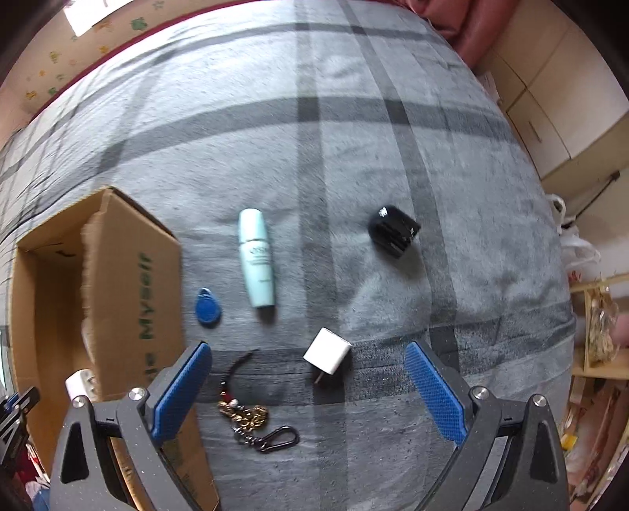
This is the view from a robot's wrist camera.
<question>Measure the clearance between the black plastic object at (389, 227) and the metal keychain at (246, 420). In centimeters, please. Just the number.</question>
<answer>13.8</answer>
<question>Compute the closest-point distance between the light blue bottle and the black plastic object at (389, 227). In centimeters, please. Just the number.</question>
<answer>8.6</answer>
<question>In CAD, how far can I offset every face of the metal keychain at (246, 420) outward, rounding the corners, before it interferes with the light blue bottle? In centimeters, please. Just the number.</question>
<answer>3.7</answer>
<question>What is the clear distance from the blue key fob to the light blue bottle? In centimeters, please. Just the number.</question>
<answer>3.2</answer>
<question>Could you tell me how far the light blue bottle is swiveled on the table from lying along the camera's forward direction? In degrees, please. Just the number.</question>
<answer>9</answer>
